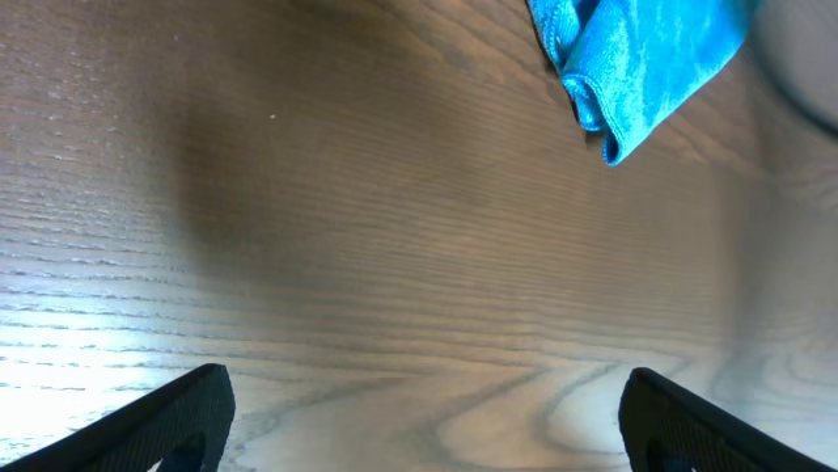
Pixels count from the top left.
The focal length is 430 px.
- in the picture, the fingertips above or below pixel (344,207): Below
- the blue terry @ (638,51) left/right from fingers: Right: 151 millimetres
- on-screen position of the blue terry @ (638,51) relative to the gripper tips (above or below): Above
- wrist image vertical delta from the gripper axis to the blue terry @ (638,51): Up: 59 millimetres
